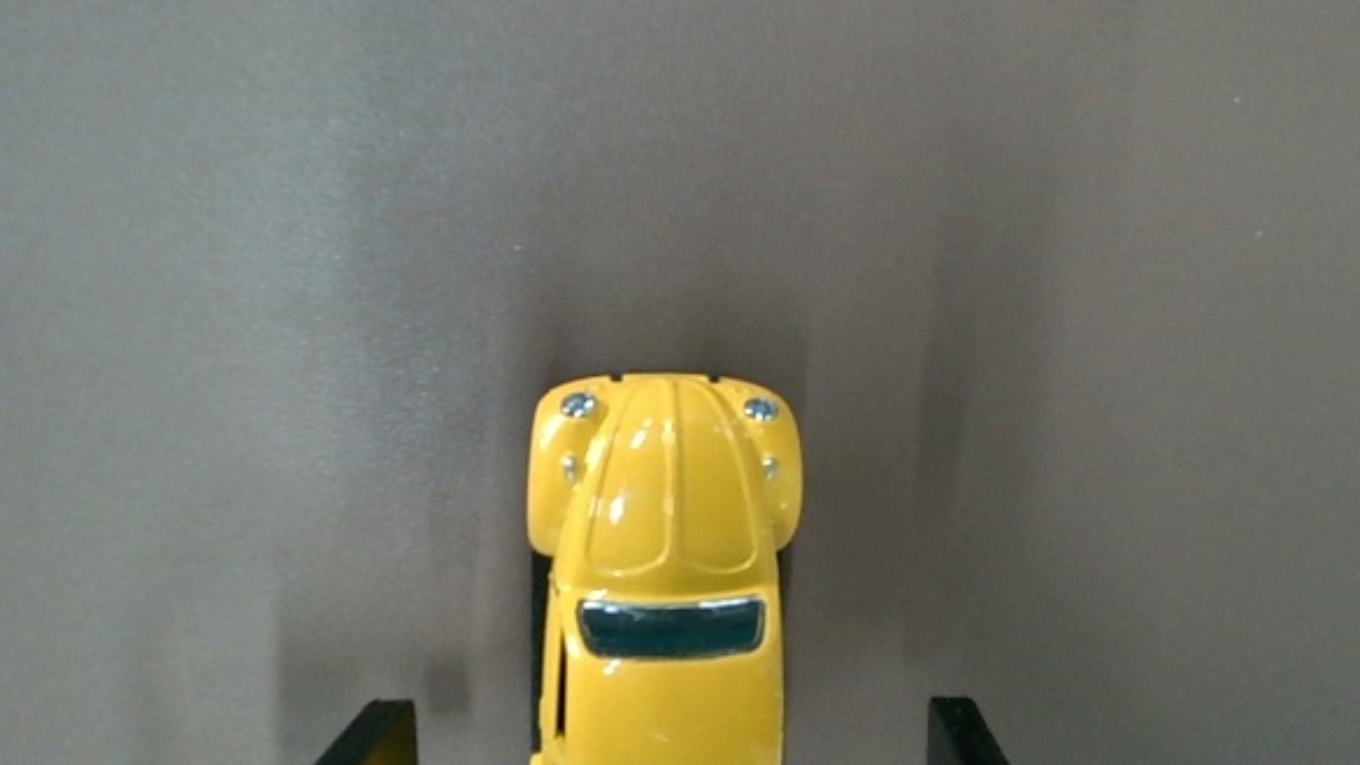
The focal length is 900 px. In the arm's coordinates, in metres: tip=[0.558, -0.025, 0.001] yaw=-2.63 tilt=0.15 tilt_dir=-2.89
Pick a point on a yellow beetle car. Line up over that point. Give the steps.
Yellow beetle car: at (663, 477)
Going straight down, the gripper lands at: (673, 718)
Error right in the picture ≈ -0.001 m
Error up in the picture ≈ 0.049 m
Picture right, in the arm's axes = (cos(yaw), sin(yaw)) = (cos(-2.63), sin(-2.63)) = (-0.872, -0.490)
Picture up, in the arm's axes = (-sin(yaw), cos(yaw)) = (0.490, -0.872)
Move = error right * picture right + error up * picture up = -0.001 * (-0.872, -0.490) + 0.049 * (0.490, -0.872) = (0.025, -0.042) m
Target = tip + move = (0.558, -0.025) + (0.025, -0.042) = (0.583, -0.067) m
Length of the move = sqrt(0.025^2 + (-0.042)^2) = 0.049 m
Lined up before moving (within 0.02 m)? 0.049 >= 0.02, so no
